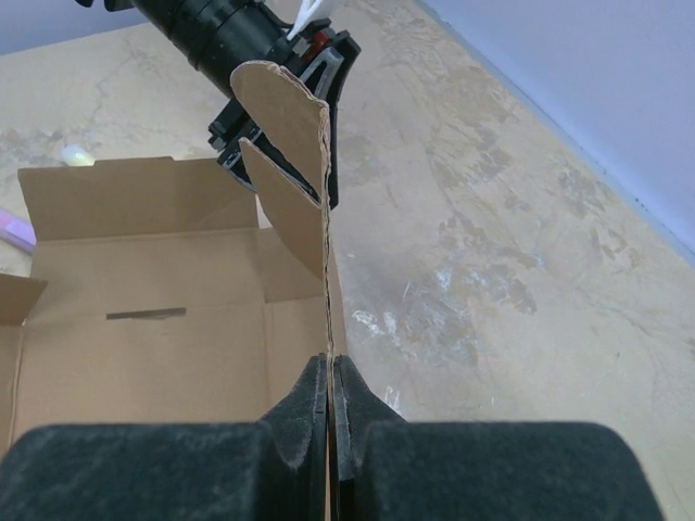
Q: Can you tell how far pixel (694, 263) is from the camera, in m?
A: 0.488 metres
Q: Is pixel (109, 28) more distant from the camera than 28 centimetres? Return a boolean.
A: true
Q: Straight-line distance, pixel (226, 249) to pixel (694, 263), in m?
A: 0.469 metres
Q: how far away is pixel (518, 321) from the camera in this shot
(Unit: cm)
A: 43.6 centimetres
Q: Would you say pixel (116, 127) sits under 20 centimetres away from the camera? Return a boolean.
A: false
